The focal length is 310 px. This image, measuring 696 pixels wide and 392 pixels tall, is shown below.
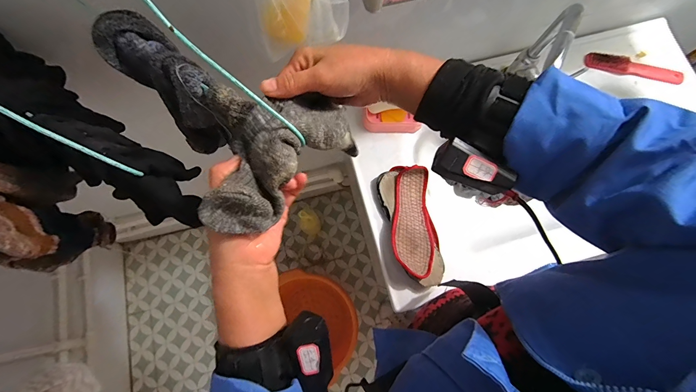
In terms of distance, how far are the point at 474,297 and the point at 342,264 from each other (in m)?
0.93

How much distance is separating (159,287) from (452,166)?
1.42m

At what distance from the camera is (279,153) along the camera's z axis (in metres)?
0.25

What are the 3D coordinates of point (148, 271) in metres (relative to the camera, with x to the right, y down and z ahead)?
(-0.854, 0.324, 1.314)

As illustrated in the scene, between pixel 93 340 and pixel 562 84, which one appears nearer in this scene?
pixel 562 84

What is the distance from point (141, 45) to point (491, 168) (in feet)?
1.18

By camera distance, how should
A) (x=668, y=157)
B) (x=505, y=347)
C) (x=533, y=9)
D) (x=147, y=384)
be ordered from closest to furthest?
(x=668, y=157) < (x=505, y=347) < (x=533, y=9) < (x=147, y=384)

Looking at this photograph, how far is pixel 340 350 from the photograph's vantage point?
4.077 feet

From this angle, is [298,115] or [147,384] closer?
[298,115]

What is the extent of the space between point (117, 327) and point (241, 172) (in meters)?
1.34

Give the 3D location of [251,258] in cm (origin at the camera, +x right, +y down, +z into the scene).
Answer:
(-8.7, 5.5, 27.5)

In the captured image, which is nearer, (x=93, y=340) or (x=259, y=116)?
(x=259, y=116)

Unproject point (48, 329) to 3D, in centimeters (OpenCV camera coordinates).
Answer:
(-88.1, 39.4, 90.4)

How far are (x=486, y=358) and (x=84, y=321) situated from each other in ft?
4.30

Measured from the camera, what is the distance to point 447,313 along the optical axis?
0.47m

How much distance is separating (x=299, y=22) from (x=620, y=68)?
30.62 inches

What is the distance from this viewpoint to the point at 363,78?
0.27 meters

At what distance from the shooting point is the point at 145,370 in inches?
47.04

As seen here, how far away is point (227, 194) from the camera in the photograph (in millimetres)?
231

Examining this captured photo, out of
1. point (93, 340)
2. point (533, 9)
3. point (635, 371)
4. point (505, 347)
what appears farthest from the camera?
point (93, 340)

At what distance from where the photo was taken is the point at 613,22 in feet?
2.49

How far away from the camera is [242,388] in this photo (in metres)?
0.25

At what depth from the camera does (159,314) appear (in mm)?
1277
